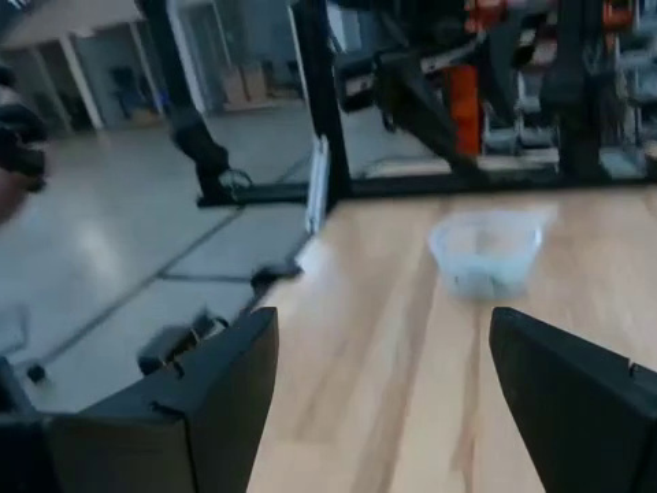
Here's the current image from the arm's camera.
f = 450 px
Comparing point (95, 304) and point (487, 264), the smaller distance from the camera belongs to point (487, 264).
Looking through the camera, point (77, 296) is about 2.4 m away.
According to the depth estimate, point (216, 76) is 4.8 m from the camera.
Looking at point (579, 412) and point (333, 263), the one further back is point (333, 263).
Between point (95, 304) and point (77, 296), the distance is 0.2 m.
